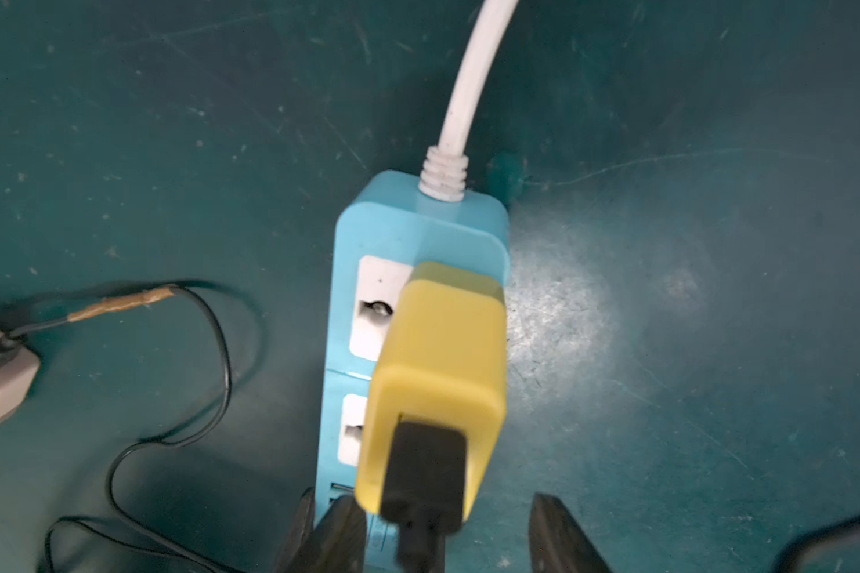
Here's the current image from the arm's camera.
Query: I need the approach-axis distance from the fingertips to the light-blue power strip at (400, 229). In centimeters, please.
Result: Approx. 3.9 cm.
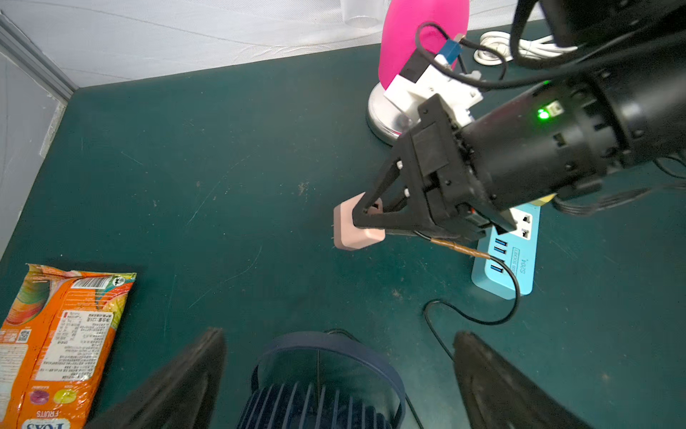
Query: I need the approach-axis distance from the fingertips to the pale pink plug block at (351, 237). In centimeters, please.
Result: Approx. 11.3 cm.
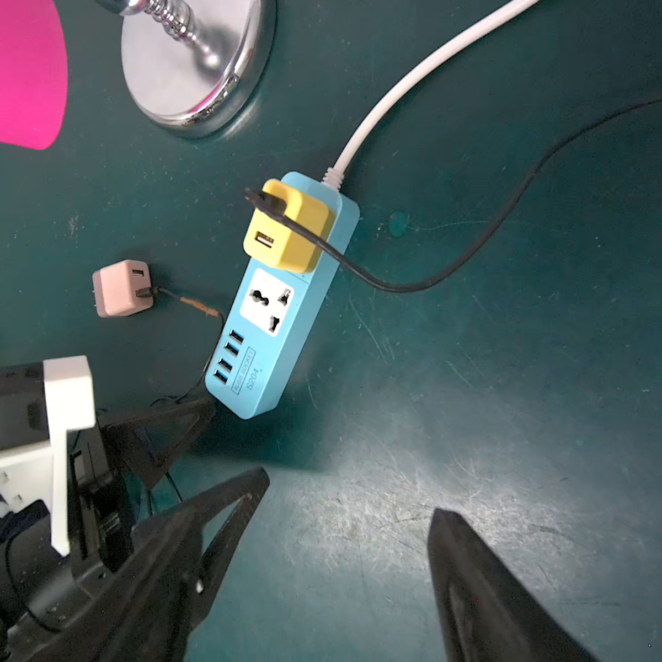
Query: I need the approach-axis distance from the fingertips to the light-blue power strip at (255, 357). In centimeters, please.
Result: Approx. 16.1 cm.
